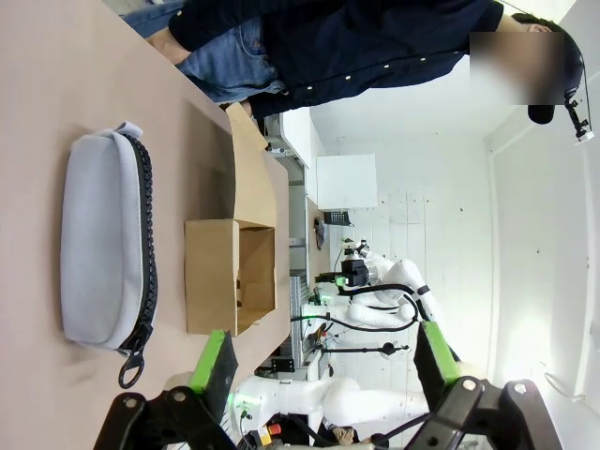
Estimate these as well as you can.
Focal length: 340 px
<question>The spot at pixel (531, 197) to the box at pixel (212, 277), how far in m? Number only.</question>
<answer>2.81</answer>
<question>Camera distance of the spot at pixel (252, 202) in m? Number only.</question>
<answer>0.58</answer>
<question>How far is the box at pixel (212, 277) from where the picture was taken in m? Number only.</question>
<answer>0.51</answer>
